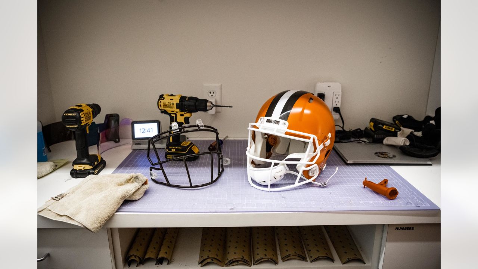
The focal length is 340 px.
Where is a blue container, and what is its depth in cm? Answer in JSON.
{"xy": [40, 144], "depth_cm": 112.1}
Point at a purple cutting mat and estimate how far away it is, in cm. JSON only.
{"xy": [259, 199], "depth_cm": 90.2}
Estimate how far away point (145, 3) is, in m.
1.256
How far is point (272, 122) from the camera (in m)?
0.955
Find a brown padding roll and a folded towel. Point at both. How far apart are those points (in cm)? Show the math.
Brown padding roll: at (343, 243), depth ≈ 104.1 cm
Folded towel: at (95, 199), depth ≈ 86.2 cm
Offset across the image ≈ 69.7 cm
Depth offset = 104.1 − 86.2 = 17.9 cm
Total distance = √(offset across the image² + depth offset²) = √(69.7² + 17.9²) = 72.0 cm
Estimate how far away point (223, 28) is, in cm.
128.6
